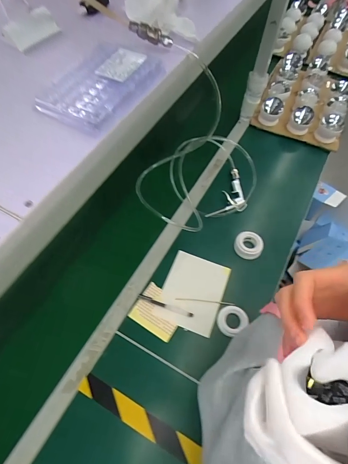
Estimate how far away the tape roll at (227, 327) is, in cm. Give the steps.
Endpoints: (219, 330), (243, 310)
Actual size ≈ 7.6 cm
Size in pixels = √((243 - 219)² + (330 - 310)²) = 31 px
Focal length ≈ 290 px
Distance = focal length · actual size / size in pixels = 290 · 7.6 / 31 = 71.1 cm
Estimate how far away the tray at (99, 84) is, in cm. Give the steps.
Endpoints: (59, 121), (143, 53)
Actual size ≈ 15.5 cm
Size in pixels = √((143 - 59)² + (121 - 53)²) = 108 px
Distance = focal length · actual size / size in pixels = 290 · 15.5 / 108 = 41.6 cm
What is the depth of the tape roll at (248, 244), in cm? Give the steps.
Endpoints: (233, 245), (264, 245)
Actual size ≈ 8.4 cm
Size in pixels = 264 - 233 = 31 px
Distance = focal length · actual size / size in pixels = 290 · 8.4 / 31 = 78.6 cm
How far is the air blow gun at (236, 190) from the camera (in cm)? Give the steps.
Endpoints: (235, 168), (208, 217)
Actual size ≈ 17.0 cm
Size in pixels = √((235 - 208)² + (217 - 168)²) = 56 px
Distance = focal length · actual size / size in pixels = 290 · 17.0 / 56 = 88.0 cm
